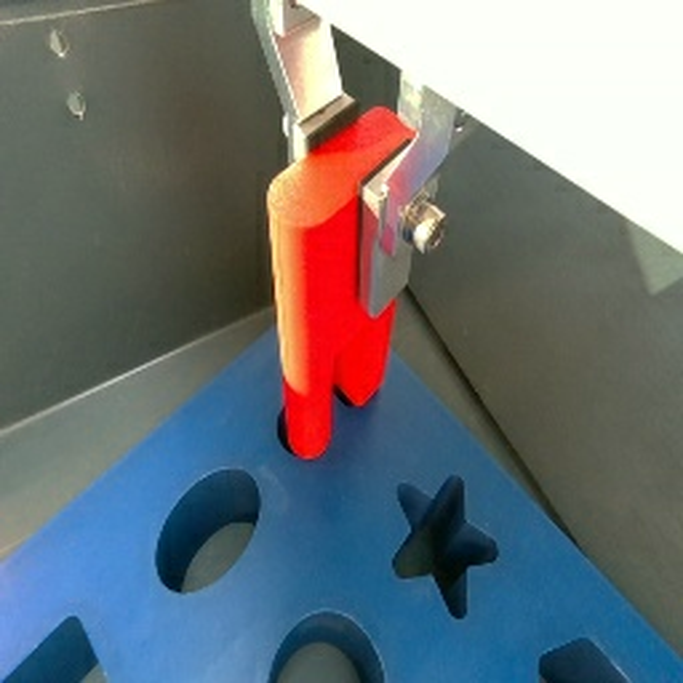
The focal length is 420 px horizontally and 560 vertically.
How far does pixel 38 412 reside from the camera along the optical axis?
0.238 metres

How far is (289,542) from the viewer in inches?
6.70

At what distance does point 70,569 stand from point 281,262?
0.414 ft

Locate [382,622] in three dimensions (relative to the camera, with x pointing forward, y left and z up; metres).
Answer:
(0.159, -0.019, -0.081)

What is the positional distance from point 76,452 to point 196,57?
17.2 cm

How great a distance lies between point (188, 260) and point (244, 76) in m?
0.085

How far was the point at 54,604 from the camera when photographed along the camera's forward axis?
0.152 meters

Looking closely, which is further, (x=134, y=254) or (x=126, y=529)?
(x=134, y=254)

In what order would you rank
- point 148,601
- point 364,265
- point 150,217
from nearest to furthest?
point 364,265
point 148,601
point 150,217

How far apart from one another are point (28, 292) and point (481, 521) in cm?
23.7

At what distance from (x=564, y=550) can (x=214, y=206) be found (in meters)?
0.222

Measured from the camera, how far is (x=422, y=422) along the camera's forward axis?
7.97 inches

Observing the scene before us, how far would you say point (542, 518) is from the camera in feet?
0.605

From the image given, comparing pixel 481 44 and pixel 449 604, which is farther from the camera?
pixel 449 604

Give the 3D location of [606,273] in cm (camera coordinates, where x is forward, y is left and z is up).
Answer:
(22.9, -15.2, 2.8)

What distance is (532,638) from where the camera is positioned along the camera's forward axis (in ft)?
0.528

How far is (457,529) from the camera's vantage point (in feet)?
0.619

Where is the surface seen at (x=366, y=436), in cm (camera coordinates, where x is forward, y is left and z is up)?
(19.6, -1.6, -3.4)

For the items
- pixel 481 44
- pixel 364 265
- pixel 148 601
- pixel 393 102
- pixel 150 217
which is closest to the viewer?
pixel 481 44

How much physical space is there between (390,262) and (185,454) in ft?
0.375

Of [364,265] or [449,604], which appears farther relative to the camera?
[449,604]

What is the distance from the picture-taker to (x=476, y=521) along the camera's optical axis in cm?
18.1

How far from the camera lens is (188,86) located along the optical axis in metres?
0.212
